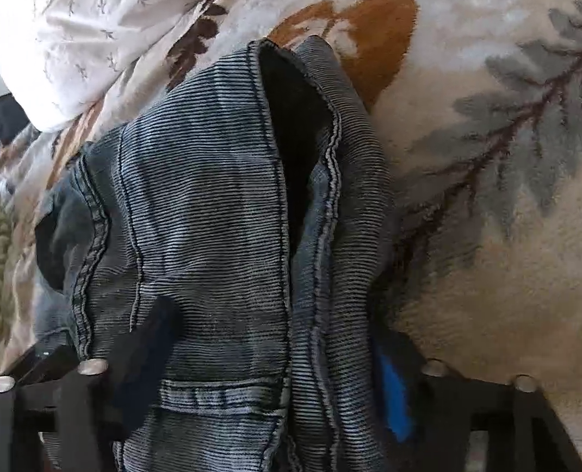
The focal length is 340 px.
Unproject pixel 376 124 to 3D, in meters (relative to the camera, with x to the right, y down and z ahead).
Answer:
(0.038, -0.047, 0.135)

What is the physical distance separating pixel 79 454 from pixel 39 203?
51.0 centimetres

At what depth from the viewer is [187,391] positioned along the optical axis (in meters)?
0.093

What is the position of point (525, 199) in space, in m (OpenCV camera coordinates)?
(0.082, -0.011, 0.094)

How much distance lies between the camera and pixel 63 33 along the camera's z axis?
0.874 ft

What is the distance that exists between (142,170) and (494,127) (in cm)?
13.3

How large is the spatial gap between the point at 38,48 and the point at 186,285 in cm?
41.0

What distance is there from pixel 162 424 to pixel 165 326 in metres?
0.036

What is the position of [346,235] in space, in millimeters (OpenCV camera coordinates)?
(17, 0, 102)

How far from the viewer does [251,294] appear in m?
0.102

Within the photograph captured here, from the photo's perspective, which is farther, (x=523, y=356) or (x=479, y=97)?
(x=479, y=97)

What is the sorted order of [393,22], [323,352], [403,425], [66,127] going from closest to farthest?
1. [403,425]
2. [323,352]
3. [393,22]
4. [66,127]

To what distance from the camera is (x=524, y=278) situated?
9.0cm

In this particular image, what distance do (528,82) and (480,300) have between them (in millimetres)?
85

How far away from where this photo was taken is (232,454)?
79 mm

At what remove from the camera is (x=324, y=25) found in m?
0.163

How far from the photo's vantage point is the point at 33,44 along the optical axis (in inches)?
10.76

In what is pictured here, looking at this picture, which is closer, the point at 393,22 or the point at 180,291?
the point at 180,291

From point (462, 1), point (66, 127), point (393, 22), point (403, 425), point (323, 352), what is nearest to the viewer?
point (403, 425)

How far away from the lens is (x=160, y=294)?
0.352 ft

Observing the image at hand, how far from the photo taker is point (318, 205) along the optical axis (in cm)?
10.4

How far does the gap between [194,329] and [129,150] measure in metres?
0.071

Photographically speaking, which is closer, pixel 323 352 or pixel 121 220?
pixel 323 352
